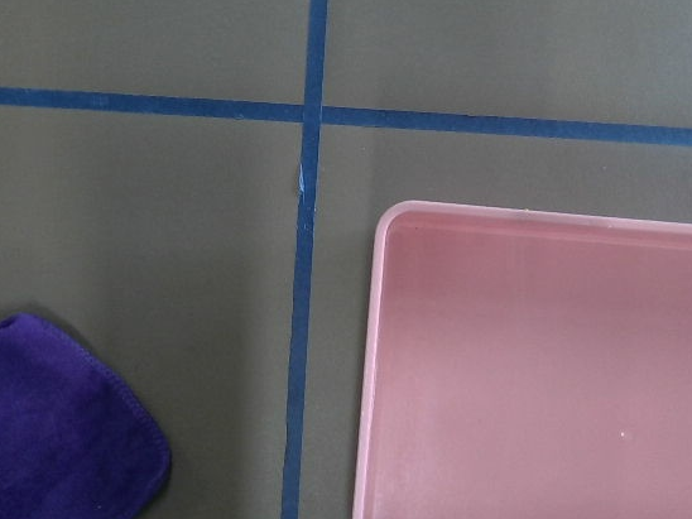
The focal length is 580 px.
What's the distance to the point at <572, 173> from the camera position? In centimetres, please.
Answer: ~33.6 cm.
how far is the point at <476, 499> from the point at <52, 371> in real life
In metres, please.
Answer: ~0.259 m.
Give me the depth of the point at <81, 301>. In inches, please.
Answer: ~13.6 in.
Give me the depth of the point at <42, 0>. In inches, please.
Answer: ~13.0 in.
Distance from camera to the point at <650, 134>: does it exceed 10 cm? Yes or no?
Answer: Yes.
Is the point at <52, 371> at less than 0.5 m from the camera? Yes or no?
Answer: Yes.
